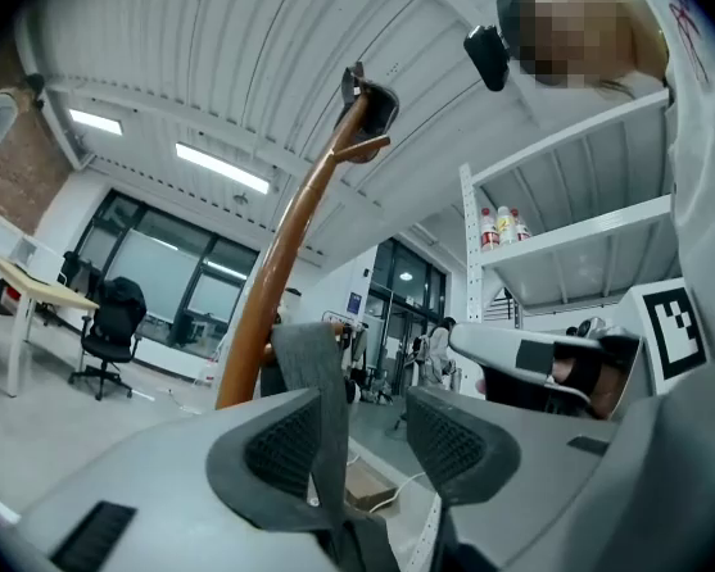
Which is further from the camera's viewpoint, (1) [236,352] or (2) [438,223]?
(2) [438,223]

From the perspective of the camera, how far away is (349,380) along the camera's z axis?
3234 mm

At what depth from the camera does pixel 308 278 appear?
378.0 cm

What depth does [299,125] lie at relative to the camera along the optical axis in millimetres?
1576

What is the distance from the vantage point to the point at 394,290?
5173 mm

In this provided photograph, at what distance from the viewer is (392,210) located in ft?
7.818

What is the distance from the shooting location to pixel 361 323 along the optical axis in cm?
399.0

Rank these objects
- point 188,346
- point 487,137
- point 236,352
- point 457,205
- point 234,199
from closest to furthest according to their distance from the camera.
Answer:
point 236,352 < point 487,137 < point 234,199 < point 188,346 < point 457,205

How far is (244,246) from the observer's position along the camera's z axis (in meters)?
3.540

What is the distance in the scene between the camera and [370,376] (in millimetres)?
3929

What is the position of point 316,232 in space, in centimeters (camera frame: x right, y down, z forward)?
(-70.9, -92.2, 328.2)

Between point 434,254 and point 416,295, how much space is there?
1.382 meters

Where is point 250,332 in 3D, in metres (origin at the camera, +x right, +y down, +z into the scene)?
(-0.098, 0.042, 0.163)

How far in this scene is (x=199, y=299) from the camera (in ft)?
9.723

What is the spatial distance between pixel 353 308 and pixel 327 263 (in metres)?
1.065

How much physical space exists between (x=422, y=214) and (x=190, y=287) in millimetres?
3903

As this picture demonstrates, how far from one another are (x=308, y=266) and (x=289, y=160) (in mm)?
2228

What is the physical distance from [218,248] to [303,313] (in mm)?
2076

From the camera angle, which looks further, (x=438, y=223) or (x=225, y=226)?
(x=438, y=223)

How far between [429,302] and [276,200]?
4.981 meters

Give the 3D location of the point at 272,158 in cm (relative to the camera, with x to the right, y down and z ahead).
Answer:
(-88.4, -133.4, 175.8)

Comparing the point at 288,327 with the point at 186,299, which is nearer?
the point at 288,327

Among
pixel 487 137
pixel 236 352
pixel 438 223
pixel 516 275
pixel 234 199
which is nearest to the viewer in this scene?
pixel 236 352
